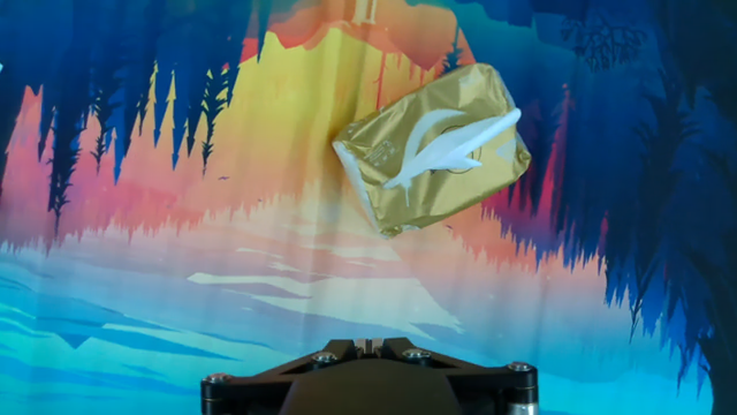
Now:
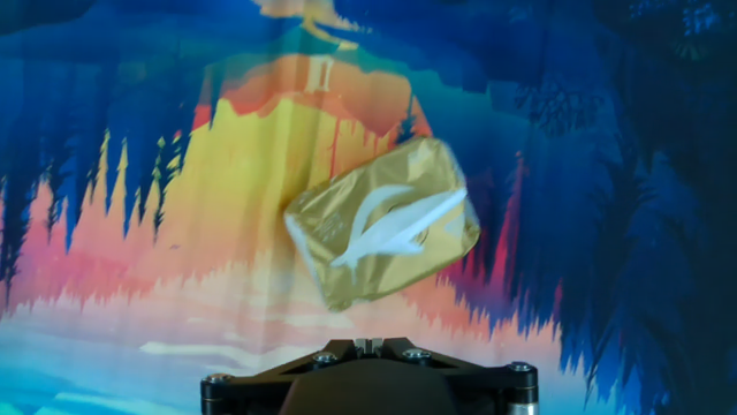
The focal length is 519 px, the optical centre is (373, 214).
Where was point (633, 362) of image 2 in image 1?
[677, 296]
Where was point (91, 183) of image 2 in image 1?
[140, 115]
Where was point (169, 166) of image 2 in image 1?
[218, 98]
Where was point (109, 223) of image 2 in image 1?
[158, 154]
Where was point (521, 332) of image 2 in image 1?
[566, 265]
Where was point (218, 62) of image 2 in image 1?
out of view
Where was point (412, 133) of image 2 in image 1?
[458, 65]
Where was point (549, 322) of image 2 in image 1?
[595, 255]
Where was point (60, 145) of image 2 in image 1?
[110, 76]
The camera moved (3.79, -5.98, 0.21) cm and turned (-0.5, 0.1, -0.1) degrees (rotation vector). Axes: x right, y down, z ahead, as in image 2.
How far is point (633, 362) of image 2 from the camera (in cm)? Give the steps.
In image 1: (677, 296)
Lens distortion: small
Corrected for the turn = (677, 296) rotated by (0.5, -0.1, 0.1) degrees = (675, 292)
Parallax in y = 292 - 362 = -70 px
Pixels from centre = 292 - 214 = 78 px
Depth = (focal length * move down - pixels from centre * move ahead) / parallax = (519 * (-5.98) - 78 * 0.21) / (-70) = (-3103.62 - 16.38) / (-70) = -3120 / (-70) = 44.6 cm
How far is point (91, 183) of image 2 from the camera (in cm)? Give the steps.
In image 1: (140, 115)
Lens distortion: small
Corrected for the turn = (140, 115) rotated by (0.5, -0.1, 0.1) degrees = (139, 110)
Parallax in y = 110 - 183 = -73 px
Pixels from centre = 110 - 214 = -104 px
Depth = (focal length * move down - pixels from centre * move ahead) / parallax = (519 * (-5.98) - (-104) * 0.21) / (-73) = (-3103.62 - (-21.84)) / (-73) = -3081.78 / (-73) = 42.2 cm
